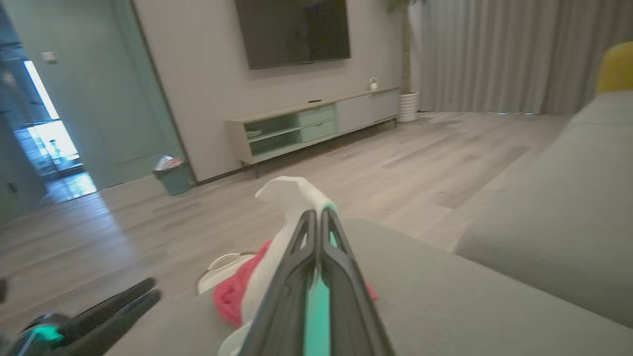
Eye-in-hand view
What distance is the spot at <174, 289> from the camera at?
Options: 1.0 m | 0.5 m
1.0 m

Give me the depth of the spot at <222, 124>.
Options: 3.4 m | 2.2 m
2.2 m

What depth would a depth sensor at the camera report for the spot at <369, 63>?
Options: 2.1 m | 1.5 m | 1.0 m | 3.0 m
3.0 m

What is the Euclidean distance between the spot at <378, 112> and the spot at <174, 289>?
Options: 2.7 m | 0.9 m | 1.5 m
2.7 m

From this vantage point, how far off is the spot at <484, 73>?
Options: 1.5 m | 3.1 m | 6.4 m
3.1 m

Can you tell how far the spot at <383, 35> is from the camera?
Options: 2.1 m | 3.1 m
3.1 m

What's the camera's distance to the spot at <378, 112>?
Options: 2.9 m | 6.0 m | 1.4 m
2.9 m

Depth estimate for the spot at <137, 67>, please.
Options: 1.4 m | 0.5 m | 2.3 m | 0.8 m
2.3 m

